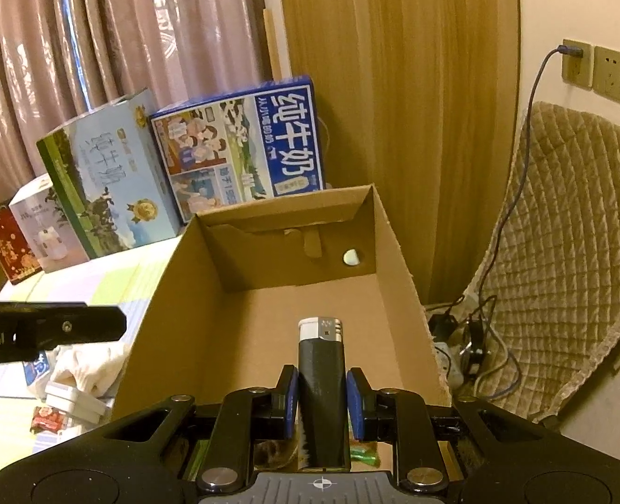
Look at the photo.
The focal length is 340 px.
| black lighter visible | yes |
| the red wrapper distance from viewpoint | 31.6 centimetres |
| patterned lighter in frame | no |
